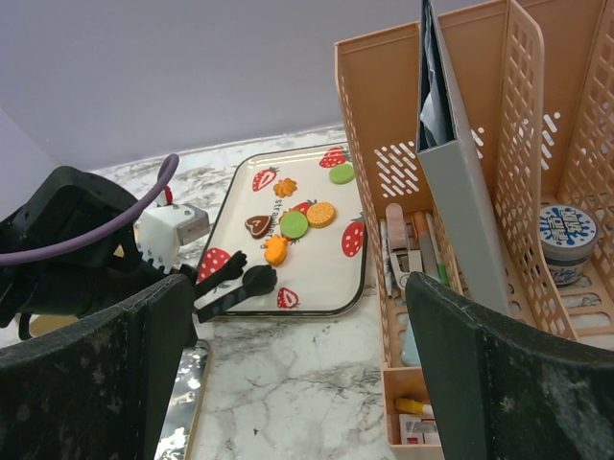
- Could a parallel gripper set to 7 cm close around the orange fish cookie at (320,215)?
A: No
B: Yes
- B: Yes
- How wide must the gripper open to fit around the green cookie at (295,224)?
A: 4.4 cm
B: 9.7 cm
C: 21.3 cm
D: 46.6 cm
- A: 4.4 cm
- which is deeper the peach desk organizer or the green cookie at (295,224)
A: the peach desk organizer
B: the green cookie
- B: the green cookie
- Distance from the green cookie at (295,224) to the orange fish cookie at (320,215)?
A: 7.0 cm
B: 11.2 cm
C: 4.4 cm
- C: 4.4 cm
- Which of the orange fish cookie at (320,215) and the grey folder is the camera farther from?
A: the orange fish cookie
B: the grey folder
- A: the orange fish cookie
